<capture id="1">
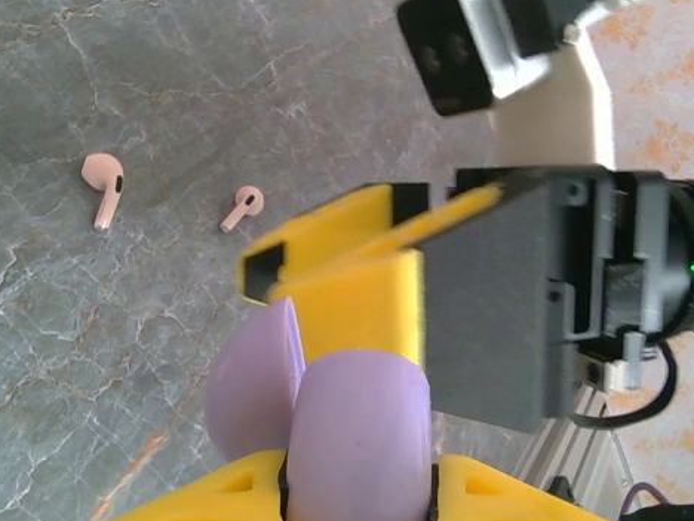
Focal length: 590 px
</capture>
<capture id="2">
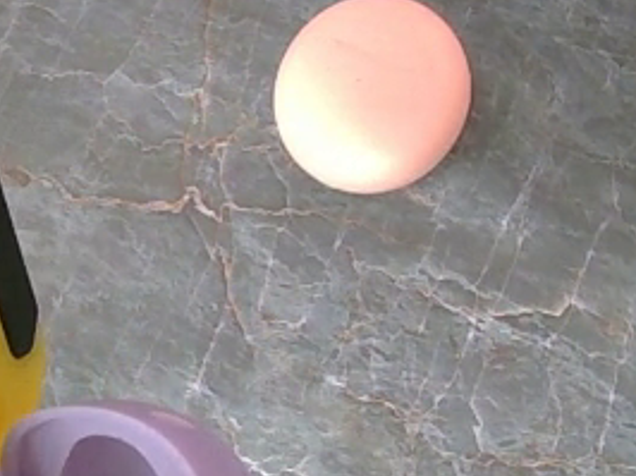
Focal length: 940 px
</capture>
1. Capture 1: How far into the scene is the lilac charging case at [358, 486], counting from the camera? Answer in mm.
71 mm
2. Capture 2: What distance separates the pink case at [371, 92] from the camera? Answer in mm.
231 mm
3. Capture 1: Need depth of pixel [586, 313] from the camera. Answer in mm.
148 mm
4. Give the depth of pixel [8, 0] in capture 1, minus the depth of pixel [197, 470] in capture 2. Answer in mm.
173 mm
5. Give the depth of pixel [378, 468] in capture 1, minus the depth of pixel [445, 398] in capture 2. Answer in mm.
-159 mm
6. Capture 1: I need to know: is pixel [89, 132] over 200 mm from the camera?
Yep
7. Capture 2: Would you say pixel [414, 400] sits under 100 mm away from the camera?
Nope
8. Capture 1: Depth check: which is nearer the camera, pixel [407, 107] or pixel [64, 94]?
Pixel [64, 94]
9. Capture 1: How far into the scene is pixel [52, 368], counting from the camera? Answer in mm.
222 mm
